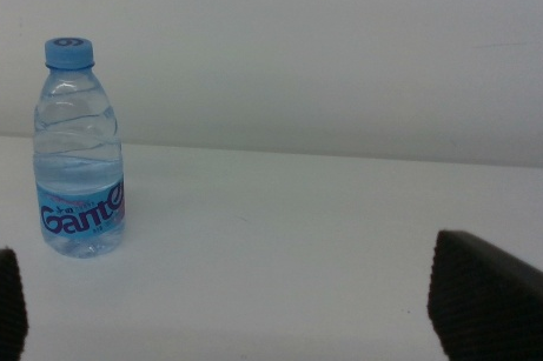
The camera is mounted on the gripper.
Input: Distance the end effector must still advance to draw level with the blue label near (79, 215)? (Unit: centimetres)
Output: 26.3 centimetres
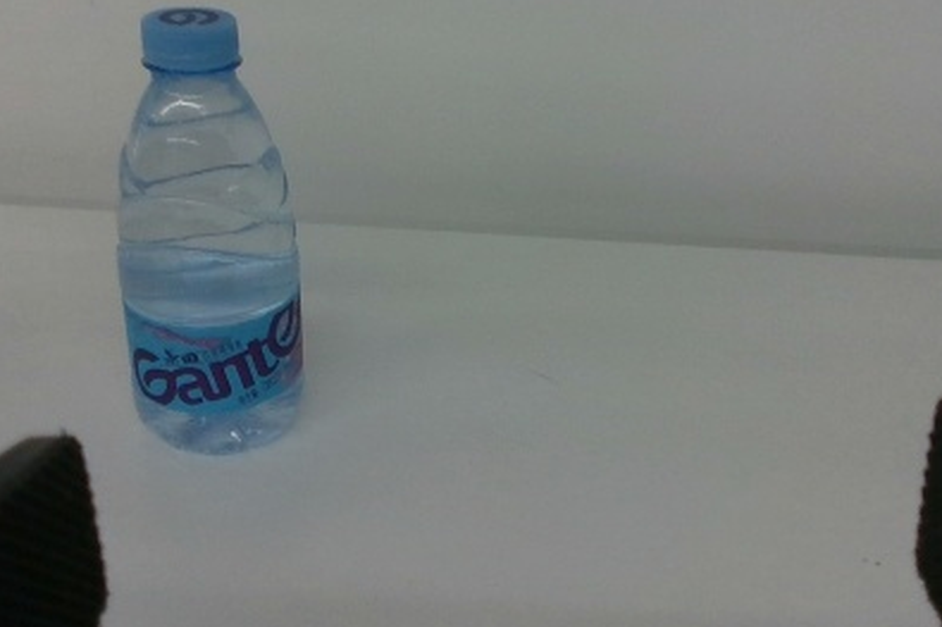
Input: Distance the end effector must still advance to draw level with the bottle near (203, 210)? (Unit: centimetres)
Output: 26.6 centimetres
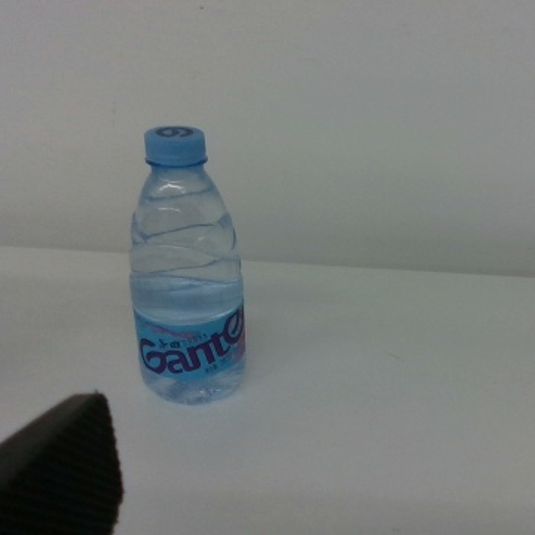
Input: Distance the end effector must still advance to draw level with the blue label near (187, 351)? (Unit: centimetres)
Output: 26.3 centimetres
